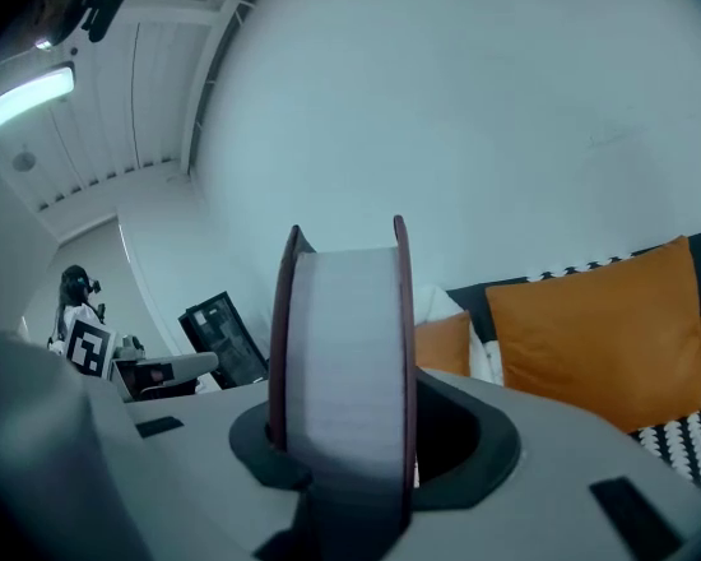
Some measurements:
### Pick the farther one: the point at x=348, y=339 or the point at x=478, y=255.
point at x=478, y=255

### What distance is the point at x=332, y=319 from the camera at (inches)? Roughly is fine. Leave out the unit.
3

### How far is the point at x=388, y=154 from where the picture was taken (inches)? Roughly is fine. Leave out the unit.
20

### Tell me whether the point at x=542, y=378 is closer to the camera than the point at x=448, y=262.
Yes.

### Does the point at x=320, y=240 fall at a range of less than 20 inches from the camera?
No.

